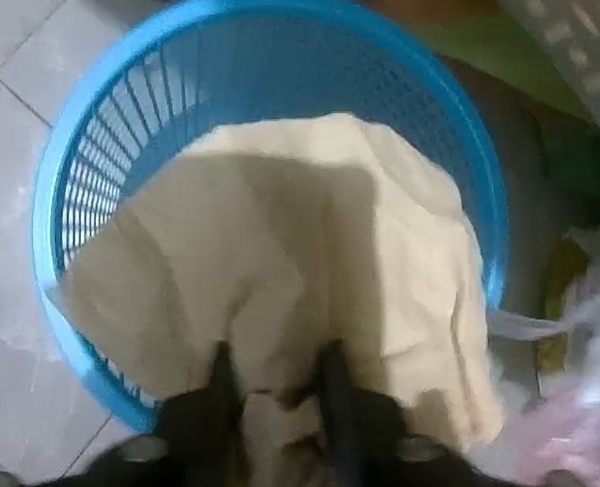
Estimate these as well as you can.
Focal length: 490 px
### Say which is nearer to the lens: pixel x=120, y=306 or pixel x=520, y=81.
I'd say pixel x=120, y=306.

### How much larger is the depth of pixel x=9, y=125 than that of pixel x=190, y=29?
141 mm farther.

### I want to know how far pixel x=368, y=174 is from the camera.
Roughly 120 mm from the viewpoint.

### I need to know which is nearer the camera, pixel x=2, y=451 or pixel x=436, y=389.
It looks like pixel x=436, y=389 is nearer.

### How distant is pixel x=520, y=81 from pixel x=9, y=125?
They're about 444 mm apart.

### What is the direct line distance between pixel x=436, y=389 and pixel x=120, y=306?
Just about 85 mm.

